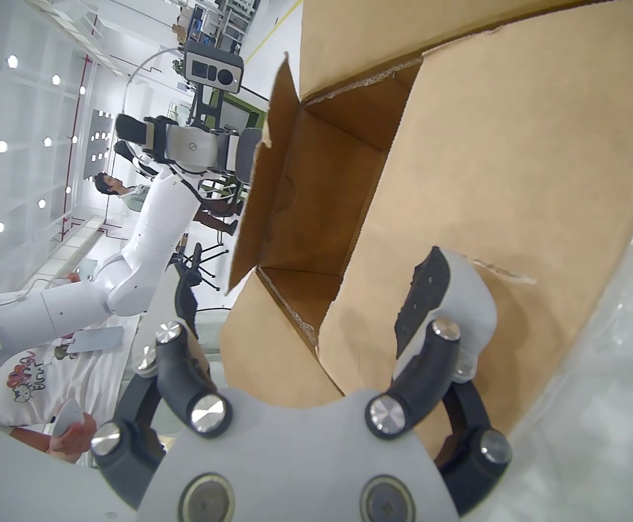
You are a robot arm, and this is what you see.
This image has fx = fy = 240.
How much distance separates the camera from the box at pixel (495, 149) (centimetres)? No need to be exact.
10 cm.
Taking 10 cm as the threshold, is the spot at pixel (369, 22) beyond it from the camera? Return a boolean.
True
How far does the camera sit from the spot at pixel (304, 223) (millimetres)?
351 mm.
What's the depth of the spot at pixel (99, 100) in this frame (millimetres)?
4623 mm.
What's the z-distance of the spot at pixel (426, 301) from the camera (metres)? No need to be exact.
0.09 m.
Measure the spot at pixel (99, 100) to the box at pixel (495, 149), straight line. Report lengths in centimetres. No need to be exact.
700 cm.
